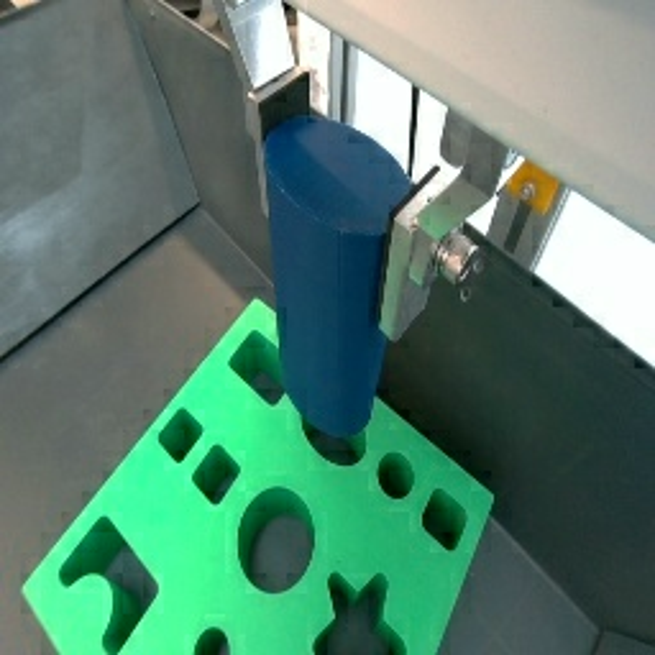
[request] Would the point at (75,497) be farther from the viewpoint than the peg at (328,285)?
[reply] Yep
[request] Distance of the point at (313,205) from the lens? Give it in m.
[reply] Approximately 0.121 meters
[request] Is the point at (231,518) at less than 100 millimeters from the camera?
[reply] Nope
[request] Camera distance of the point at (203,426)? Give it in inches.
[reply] Approximately 12.1 inches
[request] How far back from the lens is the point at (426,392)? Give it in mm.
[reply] Approximately 336 millimeters
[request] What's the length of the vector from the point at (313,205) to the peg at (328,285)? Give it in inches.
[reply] Approximately 0.9 inches
